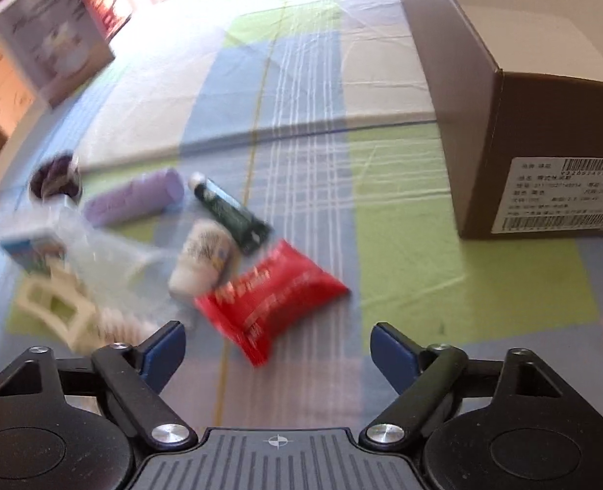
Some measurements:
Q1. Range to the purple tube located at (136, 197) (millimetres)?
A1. 254 millimetres

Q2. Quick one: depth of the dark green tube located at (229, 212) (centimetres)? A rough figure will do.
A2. 24 centimetres

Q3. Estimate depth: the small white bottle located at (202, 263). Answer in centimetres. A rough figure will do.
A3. 21 centimetres

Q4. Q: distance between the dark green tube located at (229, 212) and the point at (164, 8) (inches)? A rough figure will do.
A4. 21 inches

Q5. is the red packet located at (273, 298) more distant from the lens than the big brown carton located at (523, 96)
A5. yes

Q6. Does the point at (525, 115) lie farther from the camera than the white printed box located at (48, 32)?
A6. no

